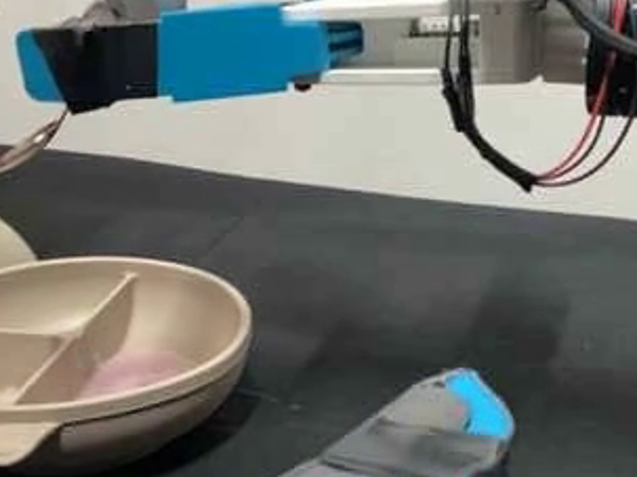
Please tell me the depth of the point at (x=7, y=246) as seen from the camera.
about 23.9 inches
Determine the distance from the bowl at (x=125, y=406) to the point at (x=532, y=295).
about 12.0 inches
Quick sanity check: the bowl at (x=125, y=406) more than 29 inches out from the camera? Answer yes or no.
no
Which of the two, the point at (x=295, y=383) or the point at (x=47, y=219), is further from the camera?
the point at (x=47, y=219)
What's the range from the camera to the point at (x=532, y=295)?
about 23.6 inches
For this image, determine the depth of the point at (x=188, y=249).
about 26.8 inches
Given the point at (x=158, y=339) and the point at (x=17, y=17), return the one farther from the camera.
the point at (x=17, y=17)
